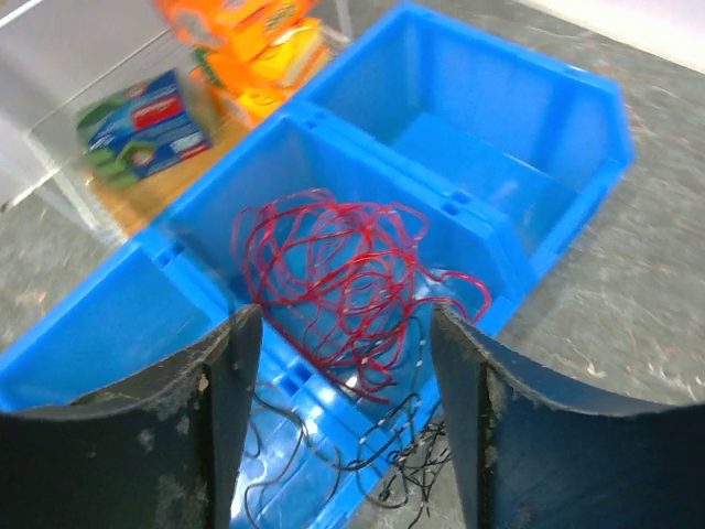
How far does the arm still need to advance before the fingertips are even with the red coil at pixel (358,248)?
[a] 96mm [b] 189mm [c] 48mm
[b] 189mm
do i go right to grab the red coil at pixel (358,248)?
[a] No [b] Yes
[b] Yes
